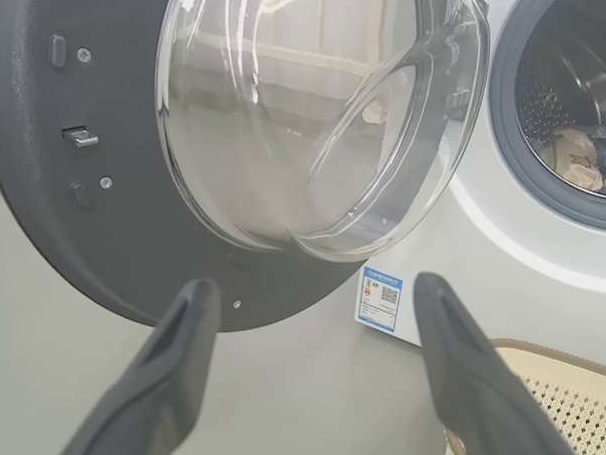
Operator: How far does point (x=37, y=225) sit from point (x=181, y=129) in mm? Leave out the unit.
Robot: 97
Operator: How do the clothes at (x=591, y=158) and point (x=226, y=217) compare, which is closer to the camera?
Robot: point (x=226, y=217)
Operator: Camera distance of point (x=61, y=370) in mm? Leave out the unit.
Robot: 755
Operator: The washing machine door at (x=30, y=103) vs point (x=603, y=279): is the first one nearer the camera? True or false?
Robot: true
